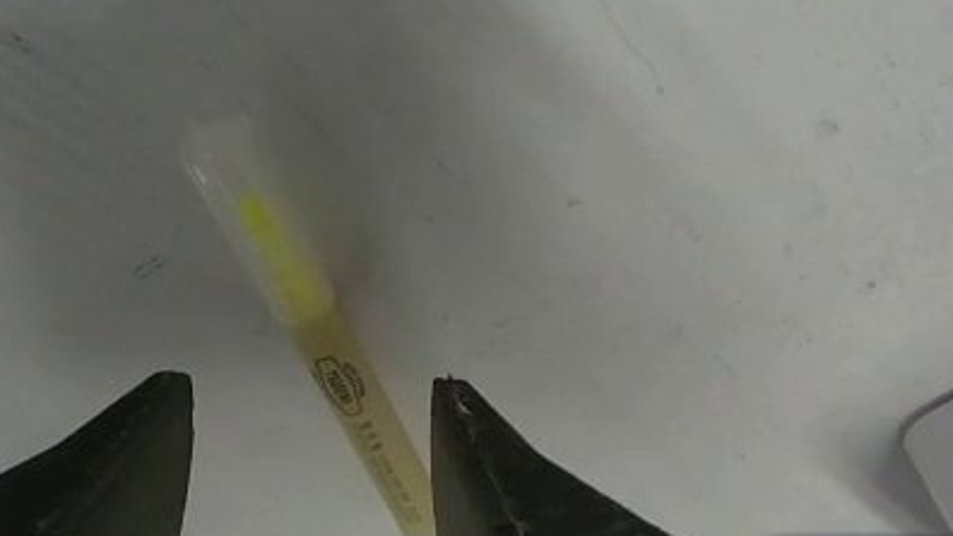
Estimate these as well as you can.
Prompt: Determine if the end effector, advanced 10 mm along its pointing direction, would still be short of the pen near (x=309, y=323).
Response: Yes

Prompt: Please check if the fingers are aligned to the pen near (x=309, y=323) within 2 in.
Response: Yes

